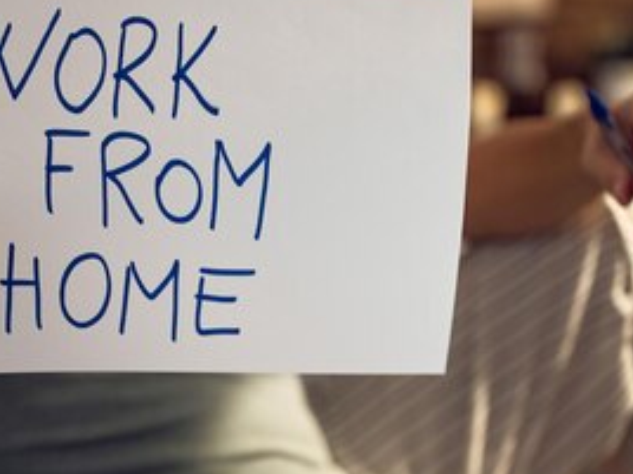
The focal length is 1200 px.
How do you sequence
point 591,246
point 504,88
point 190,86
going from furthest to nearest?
point 504,88 > point 591,246 > point 190,86

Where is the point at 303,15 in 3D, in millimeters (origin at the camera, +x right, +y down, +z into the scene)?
(-8, -120, 661)

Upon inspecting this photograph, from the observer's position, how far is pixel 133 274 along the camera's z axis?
0.65m

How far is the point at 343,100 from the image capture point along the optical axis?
671 millimetres

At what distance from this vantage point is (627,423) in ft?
3.26

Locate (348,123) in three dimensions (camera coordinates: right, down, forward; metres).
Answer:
(0.02, -0.06, 0.67)

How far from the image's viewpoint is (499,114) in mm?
3578

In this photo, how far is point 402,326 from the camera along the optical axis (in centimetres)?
70

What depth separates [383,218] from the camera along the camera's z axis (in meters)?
0.69

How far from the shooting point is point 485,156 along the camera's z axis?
1006 mm

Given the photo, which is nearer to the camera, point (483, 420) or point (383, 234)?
point (383, 234)

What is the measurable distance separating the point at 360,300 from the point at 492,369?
34 cm

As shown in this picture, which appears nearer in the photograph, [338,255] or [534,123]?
[338,255]

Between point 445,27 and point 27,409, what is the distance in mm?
378

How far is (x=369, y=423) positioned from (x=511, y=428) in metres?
0.12

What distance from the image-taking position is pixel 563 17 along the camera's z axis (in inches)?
148

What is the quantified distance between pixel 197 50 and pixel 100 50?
2.0 inches

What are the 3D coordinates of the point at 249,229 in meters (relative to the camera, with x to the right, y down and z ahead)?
(-0.04, 0.00, 0.66)

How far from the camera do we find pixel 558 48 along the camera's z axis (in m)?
3.77

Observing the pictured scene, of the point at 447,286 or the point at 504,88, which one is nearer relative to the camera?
the point at 447,286

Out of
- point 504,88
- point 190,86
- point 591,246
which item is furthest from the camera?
point 504,88

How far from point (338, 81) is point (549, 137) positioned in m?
0.36

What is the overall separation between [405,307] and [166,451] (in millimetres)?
237
